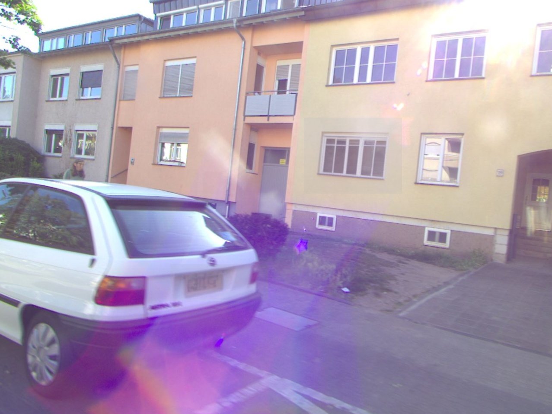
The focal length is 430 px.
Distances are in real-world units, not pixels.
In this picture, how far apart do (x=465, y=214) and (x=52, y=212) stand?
439 inches

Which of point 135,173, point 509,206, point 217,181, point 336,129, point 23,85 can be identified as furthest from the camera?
point 23,85

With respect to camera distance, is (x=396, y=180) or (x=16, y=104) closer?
(x=396, y=180)

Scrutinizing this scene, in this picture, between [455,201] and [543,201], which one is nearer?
[455,201]

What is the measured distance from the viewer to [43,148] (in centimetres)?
2686

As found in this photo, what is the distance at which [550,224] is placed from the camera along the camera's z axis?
15.3 metres

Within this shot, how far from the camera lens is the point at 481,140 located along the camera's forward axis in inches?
465

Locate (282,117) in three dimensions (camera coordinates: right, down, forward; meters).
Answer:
(0.30, -3.43, 17.12)

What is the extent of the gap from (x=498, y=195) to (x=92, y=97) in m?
23.4

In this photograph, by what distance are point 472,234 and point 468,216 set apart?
54 cm

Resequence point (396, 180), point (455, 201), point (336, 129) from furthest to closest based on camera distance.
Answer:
point (336, 129) → point (396, 180) → point (455, 201)

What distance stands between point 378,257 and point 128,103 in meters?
16.2

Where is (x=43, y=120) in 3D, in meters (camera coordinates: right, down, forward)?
(-13.72, -4.95, 26.93)

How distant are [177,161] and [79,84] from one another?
9143 millimetres

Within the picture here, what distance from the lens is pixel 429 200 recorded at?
1265 cm

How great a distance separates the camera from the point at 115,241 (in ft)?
9.48

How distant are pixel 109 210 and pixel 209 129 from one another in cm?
1577

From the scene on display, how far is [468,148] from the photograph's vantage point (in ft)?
39.4

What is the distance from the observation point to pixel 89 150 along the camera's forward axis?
26588 mm

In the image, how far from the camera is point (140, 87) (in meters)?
21.4

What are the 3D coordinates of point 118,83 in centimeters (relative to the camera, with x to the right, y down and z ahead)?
(-790, -601, 2257)

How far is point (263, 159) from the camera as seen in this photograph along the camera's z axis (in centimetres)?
1850

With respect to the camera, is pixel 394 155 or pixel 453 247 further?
pixel 394 155
